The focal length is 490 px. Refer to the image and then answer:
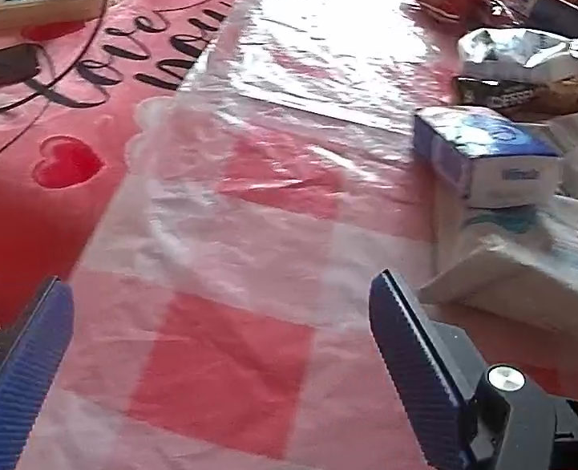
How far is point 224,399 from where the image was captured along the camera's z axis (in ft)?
0.555

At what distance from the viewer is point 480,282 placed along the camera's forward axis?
193 mm

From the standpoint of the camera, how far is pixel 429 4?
37.6 centimetres

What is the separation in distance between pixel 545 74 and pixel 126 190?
0.271 metres

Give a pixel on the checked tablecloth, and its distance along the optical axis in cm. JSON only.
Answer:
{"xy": [228, 352], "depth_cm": 18.1}

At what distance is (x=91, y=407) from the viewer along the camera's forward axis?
0.157 metres

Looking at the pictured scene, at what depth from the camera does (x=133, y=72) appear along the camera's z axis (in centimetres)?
42.7

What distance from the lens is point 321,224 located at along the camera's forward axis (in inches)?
8.88

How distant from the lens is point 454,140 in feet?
0.712

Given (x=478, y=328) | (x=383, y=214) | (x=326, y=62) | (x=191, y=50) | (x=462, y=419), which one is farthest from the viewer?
(x=191, y=50)

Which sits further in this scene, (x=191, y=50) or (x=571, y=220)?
(x=191, y=50)

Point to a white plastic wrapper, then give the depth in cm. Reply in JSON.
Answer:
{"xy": [565, 272], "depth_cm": 18.8}

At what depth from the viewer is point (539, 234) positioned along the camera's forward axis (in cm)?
21.0

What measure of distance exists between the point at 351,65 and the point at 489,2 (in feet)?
0.557

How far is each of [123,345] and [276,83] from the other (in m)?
0.183

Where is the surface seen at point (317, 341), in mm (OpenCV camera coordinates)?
(12, 42, 189)

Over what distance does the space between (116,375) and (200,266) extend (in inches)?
2.29

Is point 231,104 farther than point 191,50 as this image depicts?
No

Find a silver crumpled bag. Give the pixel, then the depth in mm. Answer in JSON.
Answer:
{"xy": [521, 51], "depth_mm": 295}

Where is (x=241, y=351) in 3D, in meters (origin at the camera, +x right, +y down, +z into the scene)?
(-0.017, 0.044, 0.182)
